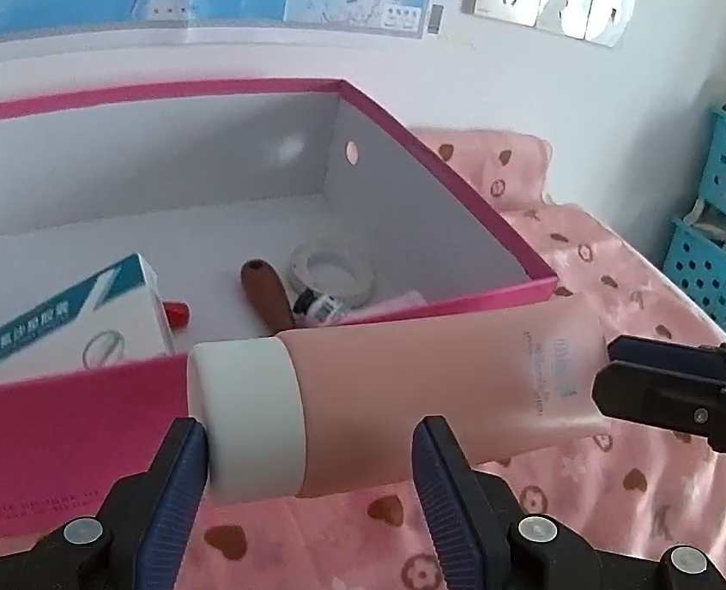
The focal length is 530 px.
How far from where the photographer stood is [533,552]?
73mm

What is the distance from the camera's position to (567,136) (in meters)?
0.602

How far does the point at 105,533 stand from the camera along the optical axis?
0.073m

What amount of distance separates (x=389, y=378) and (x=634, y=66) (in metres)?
0.647

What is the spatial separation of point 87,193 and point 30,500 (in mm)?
242

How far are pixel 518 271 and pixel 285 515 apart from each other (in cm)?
16.8

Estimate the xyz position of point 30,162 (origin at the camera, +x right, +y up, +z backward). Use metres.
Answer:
(-0.226, 0.092, -0.303)

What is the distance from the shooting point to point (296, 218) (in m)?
0.412

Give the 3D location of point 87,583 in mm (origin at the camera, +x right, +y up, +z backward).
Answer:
(-41, -45, -64)

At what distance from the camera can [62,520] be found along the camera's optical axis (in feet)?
0.629

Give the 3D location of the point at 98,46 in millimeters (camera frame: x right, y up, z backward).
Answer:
(-184, 178, -311)

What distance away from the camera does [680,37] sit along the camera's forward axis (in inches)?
23.07

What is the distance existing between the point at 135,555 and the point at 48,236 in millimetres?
340

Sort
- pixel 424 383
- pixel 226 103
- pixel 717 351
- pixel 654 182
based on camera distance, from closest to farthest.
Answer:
pixel 424 383
pixel 717 351
pixel 226 103
pixel 654 182

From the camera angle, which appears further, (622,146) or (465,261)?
(622,146)

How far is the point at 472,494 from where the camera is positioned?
90 millimetres

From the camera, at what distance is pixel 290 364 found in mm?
130

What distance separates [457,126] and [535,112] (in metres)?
0.111

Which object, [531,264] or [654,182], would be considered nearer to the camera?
[531,264]

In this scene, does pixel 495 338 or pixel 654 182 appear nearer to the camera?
pixel 495 338

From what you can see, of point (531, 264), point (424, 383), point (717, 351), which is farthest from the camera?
point (531, 264)

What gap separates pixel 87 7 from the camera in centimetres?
28.8

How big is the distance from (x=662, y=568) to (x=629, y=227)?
854mm
